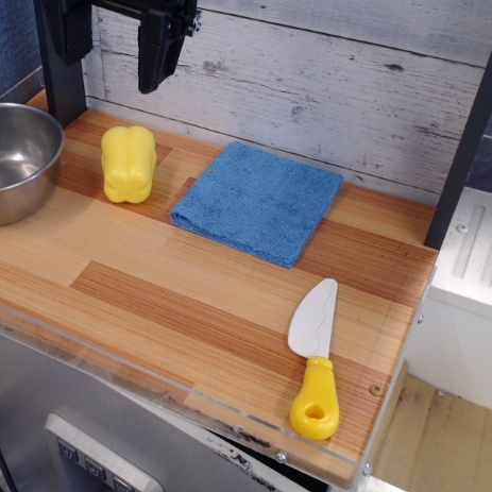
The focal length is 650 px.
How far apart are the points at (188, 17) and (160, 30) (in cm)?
1.5
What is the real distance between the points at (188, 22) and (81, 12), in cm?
7.7
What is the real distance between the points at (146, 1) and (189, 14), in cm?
2.6
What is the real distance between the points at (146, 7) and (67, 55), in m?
0.064
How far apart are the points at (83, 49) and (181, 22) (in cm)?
8.2
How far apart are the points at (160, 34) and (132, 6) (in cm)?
2.5
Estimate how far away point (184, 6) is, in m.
0.327
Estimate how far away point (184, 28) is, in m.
0.332
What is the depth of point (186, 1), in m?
0.324
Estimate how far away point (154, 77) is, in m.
0.352
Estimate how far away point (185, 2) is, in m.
0.325
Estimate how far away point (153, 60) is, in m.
0.344
